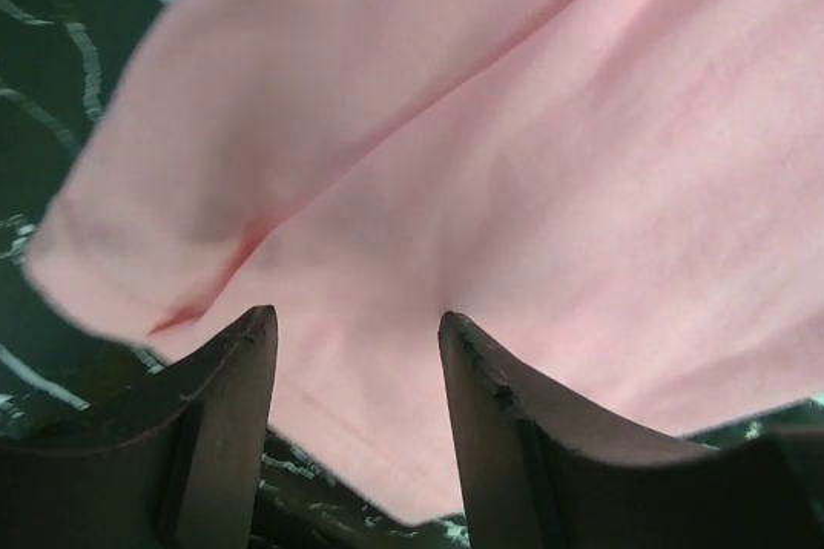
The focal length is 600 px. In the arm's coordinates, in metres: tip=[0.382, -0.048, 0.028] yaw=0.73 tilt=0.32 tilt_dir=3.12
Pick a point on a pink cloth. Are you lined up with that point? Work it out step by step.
Pink cloth: at (542, 105)
Going straight down, the gripper lands at: (379, 266)
Offset right in the picture ≈ 0.034 m
Offset up in the picture ≈ 0.053 m
Picture right, in the arm's axes = (cos(yaw), sin(yaw)) = (cos(0.73), sin(0.73)) = (0.745, 0.667)
Picture up, in the arm's axes = (-sin(yaw), cos(yaw)) = (-0.667, 0.745)
Move = offset right × picture right + offset up × picture up = 0.034 × (0.745, 0.667) + 0.053 × (-0.667, 0.745) = (-0.010, 0.062) m
Goal = tip + move = (0.382, -0.048) + (-0.010, 0.062) = (0.372, 0.014) m
Distance to move = √((-0.010)² + 0.062²) = 0.063 m
Lined up (within 0.02 m)? 0.063 ≥ 0.02, so no
